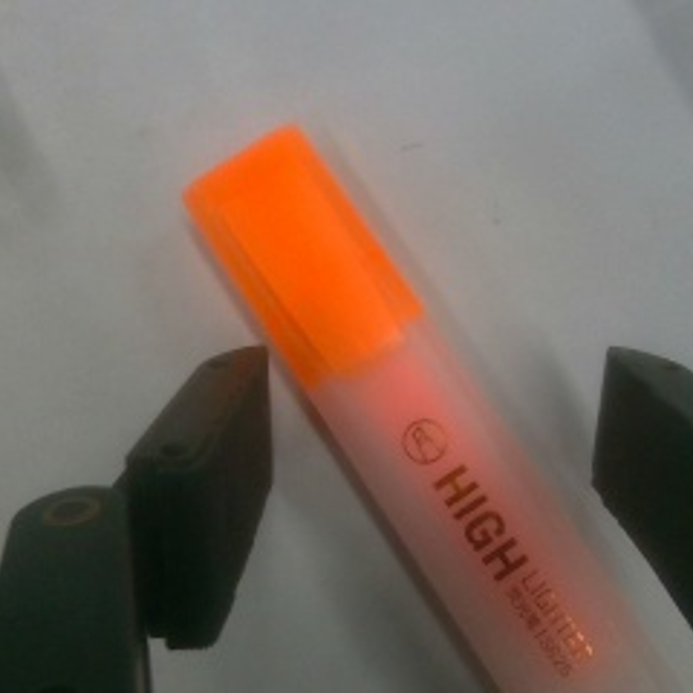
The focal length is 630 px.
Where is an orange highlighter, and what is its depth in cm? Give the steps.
Position in the image: (460, 495)
Endpoints: (363, 478), (478, 402)
Apparent size = sqrt((478 - 363)^2 + (478 - 402)^2) = 138 px
Physical size: about 2.3 cm
Depth = focal length * physical size / apparent size = 630 * 2.3 / 138 = 10.5 cm
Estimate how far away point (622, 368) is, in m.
0.088
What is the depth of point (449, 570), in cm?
10.2
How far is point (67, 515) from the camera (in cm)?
6.1
